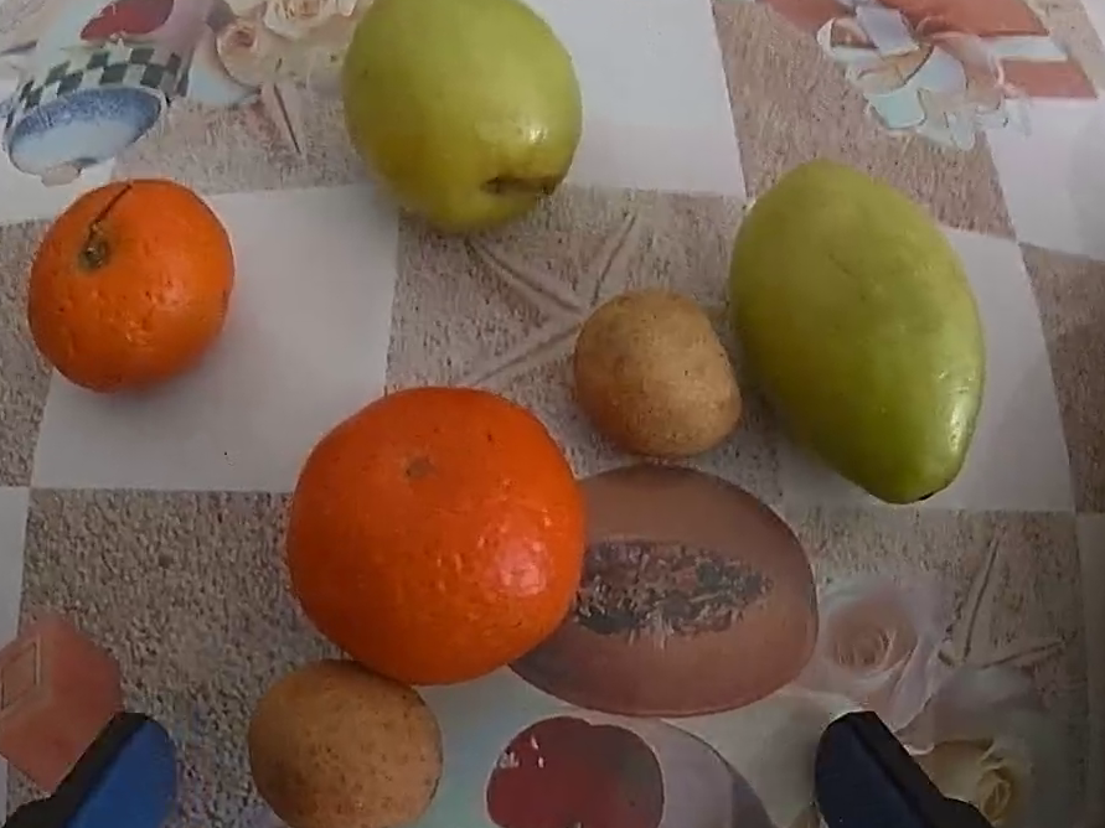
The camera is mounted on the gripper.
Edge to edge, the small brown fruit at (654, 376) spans 23 mm.
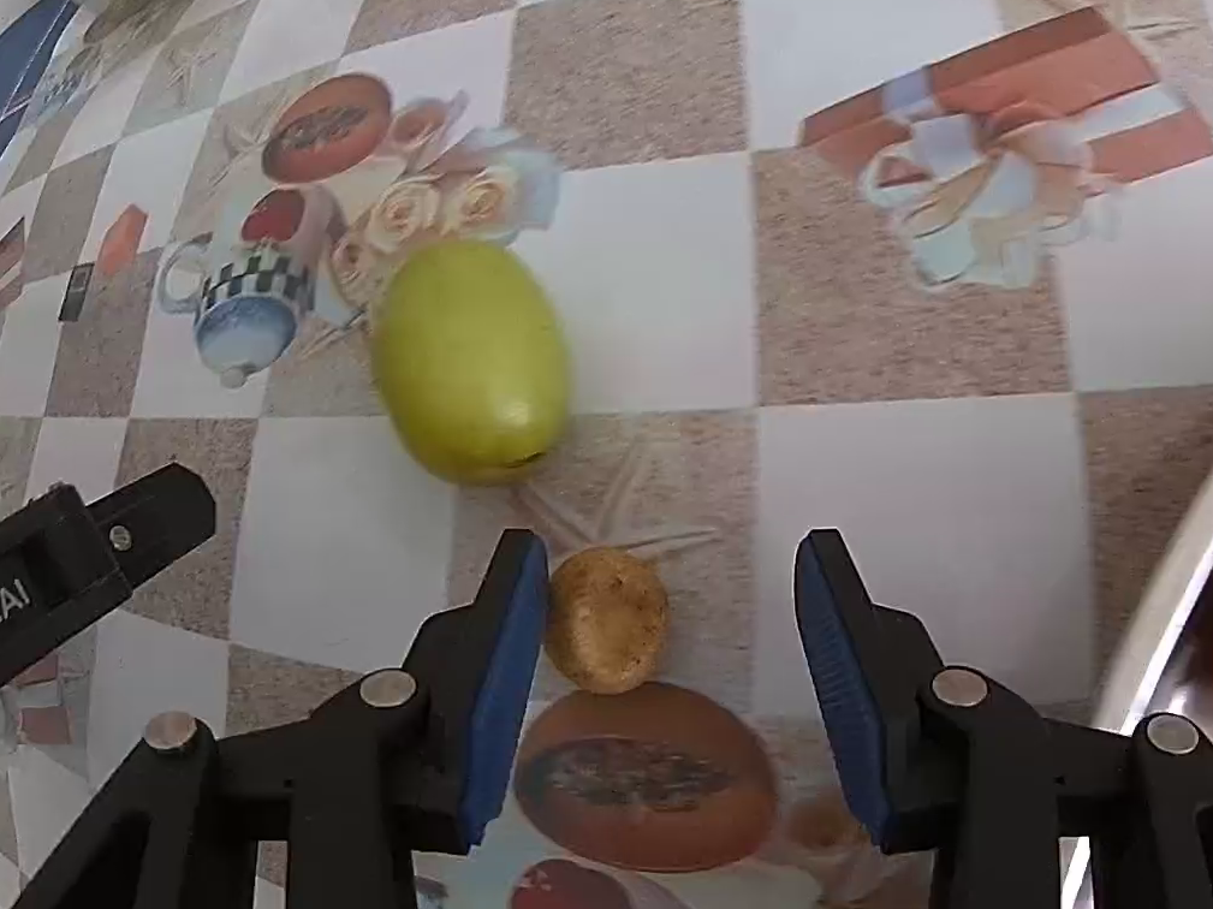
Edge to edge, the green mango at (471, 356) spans 37 mm.
